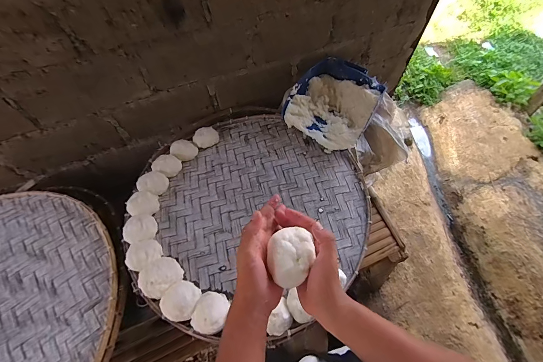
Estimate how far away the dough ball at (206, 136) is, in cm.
101.6
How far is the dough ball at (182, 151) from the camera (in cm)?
97.8
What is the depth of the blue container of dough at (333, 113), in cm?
103.6
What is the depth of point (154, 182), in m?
0.856
